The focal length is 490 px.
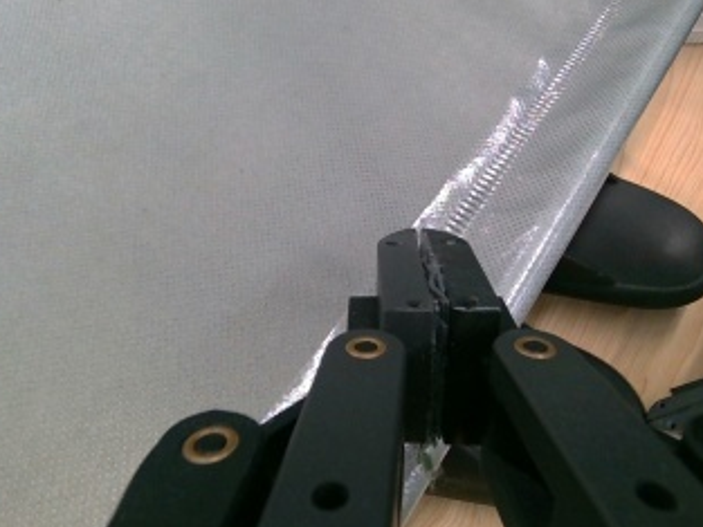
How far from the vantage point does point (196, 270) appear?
13.1 centimetres

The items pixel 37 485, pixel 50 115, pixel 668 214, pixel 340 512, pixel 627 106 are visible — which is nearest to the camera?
pixel 340 512

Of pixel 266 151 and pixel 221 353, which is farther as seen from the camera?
pixel 266 151

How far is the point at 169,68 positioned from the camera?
0.535ft

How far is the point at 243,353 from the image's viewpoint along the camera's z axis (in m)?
0.121

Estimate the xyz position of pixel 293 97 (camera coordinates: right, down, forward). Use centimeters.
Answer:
(-1.9, -5.5, 16.3)

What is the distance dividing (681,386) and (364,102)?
0.783ft

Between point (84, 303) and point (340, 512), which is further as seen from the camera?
point (84, 303)

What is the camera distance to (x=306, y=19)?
0.575 ft

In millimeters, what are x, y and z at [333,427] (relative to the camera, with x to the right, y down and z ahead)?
(-2, 20, 58)

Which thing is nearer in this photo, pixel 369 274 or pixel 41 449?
pixel 41 449

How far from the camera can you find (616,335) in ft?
1.027

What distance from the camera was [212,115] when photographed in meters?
0.156

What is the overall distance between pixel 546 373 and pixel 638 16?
15.4 centimetres

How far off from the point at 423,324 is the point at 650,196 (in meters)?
0.292

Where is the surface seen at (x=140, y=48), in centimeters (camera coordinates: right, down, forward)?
(-7.0, -7.2, 16.5)

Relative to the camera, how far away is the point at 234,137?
0.504 feet

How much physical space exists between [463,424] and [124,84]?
0.477 feet

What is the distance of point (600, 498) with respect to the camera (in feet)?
0.151

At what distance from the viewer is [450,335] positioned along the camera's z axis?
8.2 cm

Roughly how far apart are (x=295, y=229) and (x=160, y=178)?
0.138 feet

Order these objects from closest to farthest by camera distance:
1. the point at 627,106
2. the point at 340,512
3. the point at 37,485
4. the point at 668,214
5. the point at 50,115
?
the point at 340,512, the point at 37,485, the point at 627,106, the point at 50,115, the point at 668,214

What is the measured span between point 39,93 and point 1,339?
81 millimetres
